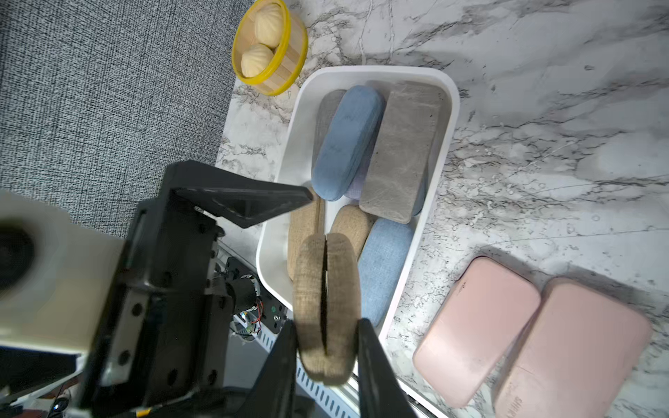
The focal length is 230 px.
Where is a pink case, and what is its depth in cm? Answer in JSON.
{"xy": [491, 303], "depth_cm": 26.8}
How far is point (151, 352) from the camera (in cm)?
11.9
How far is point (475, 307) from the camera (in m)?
0.275
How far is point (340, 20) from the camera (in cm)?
45.8
